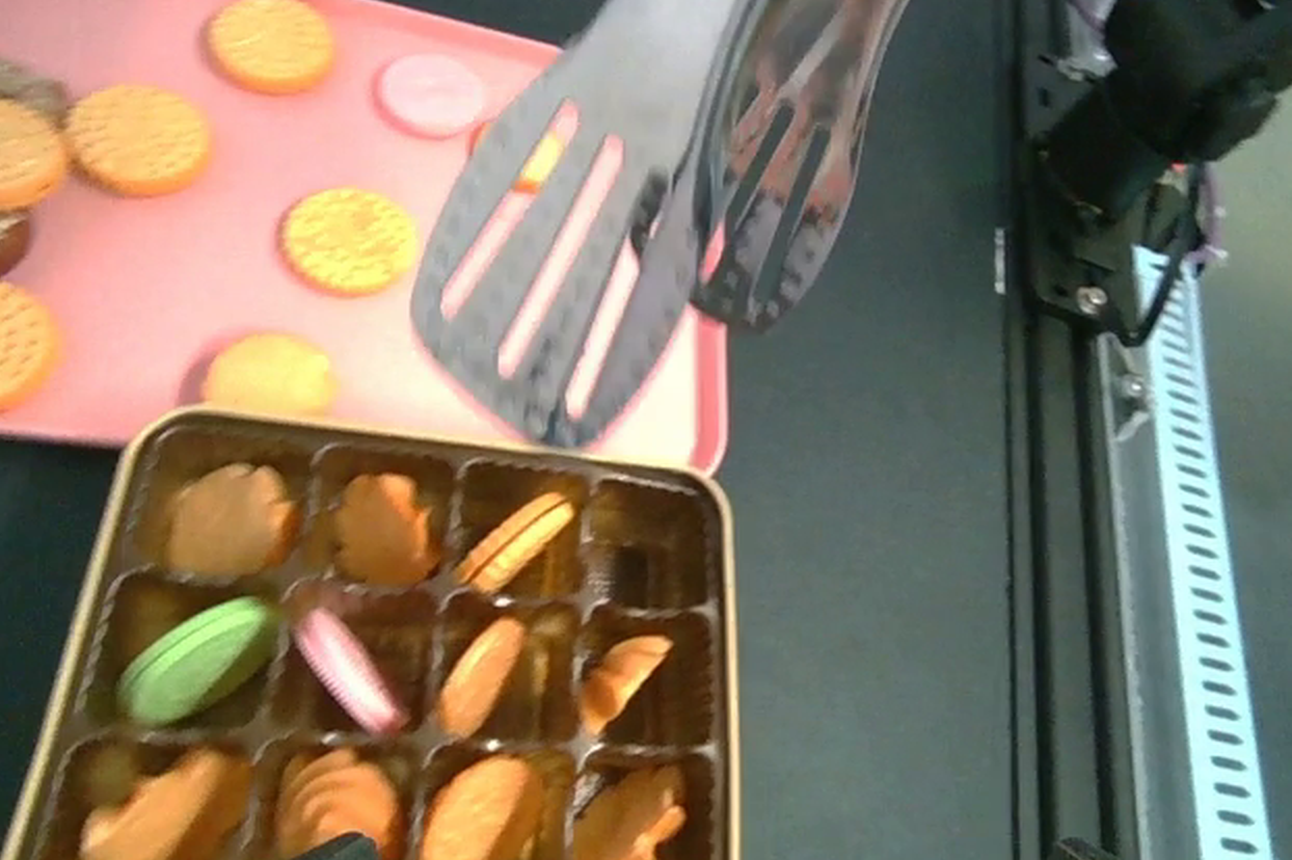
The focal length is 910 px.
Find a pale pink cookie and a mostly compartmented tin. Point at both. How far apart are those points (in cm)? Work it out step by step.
Pale pink cookie: pixel (428, 88), depth ≈ 39.5 cm
Mostly compartmented tin: pixel (98, 757), depth ≈ 22.3 cm
Offset across the image ≈ 22.7 cm
Depth offset = 39.5 - 22.3 = 17.2 cm
Straight-line distance = √(offset across the image² + depth offset²) = √(22.7² + 17.2²) = 28.5 cm
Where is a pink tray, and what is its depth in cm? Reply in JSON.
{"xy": [158, 275], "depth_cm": 32.4}
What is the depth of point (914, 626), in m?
0.37
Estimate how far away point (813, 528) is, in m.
0.38
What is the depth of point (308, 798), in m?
0.24
